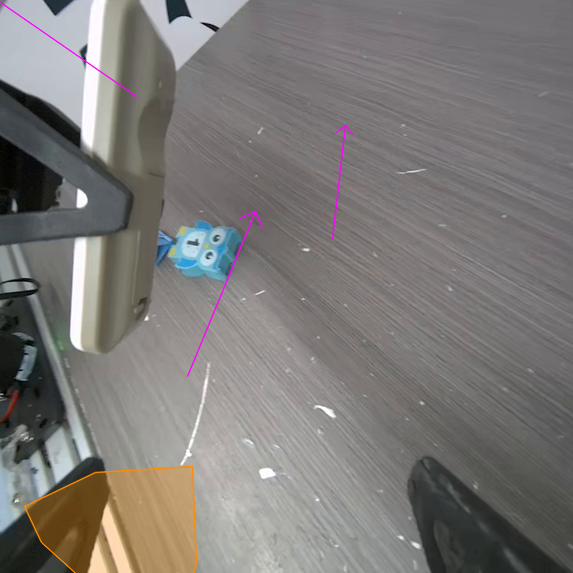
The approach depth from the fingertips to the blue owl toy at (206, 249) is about 24 cm.
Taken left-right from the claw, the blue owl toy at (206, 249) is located 5 cm to the left.
